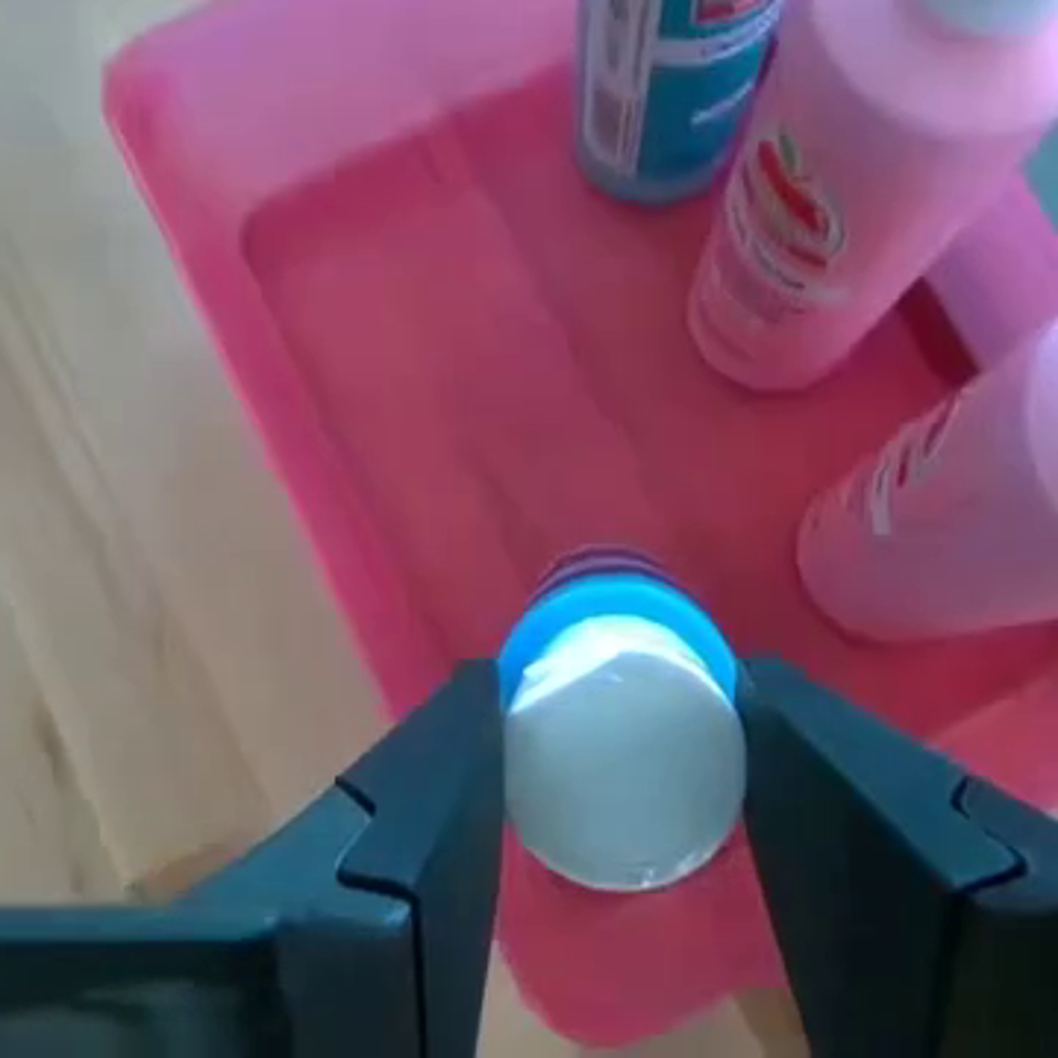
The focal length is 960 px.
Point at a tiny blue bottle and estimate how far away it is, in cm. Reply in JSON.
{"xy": [615, 706], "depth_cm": 9.9}
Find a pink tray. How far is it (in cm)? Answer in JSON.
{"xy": [354, 324], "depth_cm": 28.4}
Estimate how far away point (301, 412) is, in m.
0.275
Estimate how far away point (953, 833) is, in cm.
6.5
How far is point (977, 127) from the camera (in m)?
0.148
